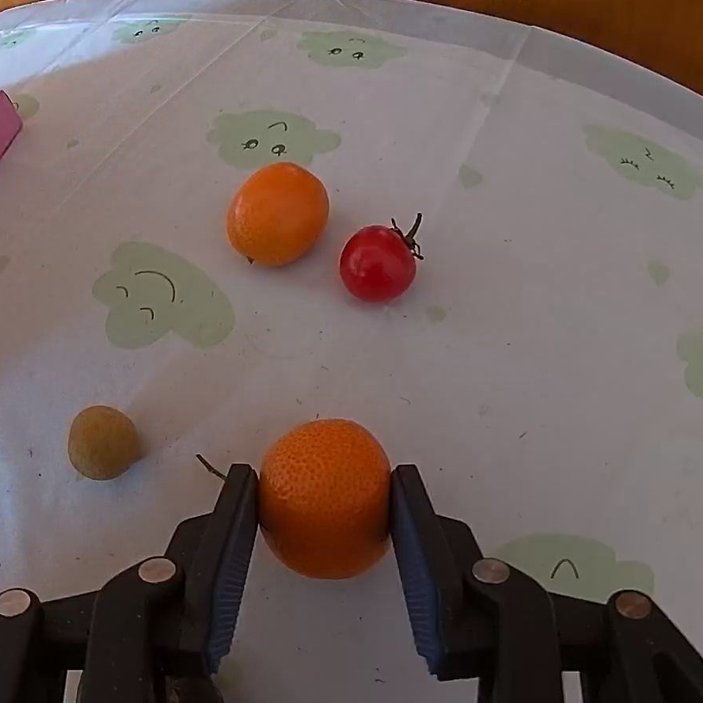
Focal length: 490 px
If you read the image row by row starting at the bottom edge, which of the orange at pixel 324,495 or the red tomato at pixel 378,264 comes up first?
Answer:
The orange.
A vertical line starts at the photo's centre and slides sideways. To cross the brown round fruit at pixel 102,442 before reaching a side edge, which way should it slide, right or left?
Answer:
Left.
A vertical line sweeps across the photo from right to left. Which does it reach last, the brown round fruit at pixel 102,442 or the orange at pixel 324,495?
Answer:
The brown round fruit.
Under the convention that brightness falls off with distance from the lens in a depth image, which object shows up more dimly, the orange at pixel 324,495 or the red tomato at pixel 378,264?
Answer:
The red tomato.
